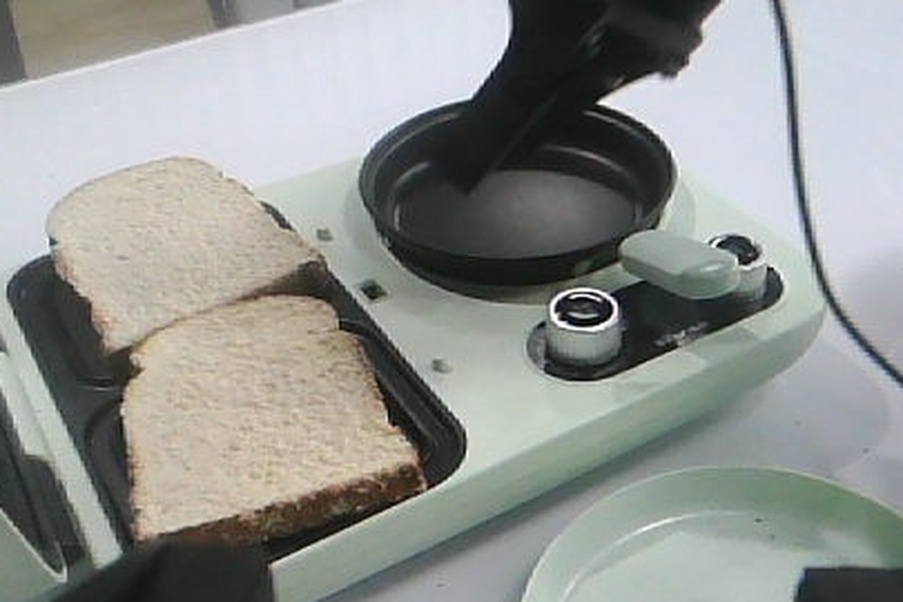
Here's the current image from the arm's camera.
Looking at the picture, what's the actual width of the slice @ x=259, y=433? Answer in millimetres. about 101 mm
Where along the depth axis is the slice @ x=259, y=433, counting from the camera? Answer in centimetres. about 44.0 cm
